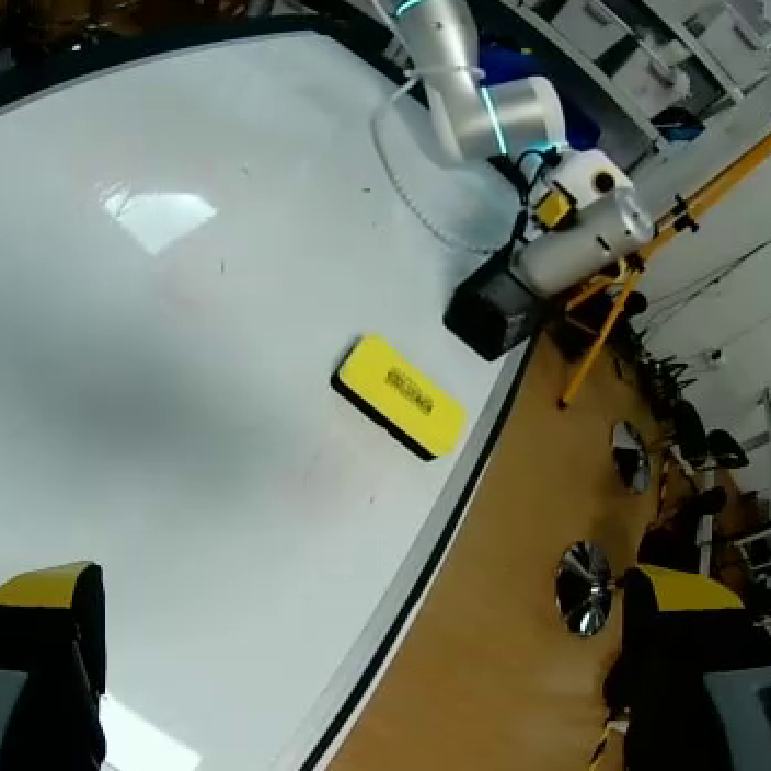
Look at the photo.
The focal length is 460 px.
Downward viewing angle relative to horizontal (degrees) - 50°
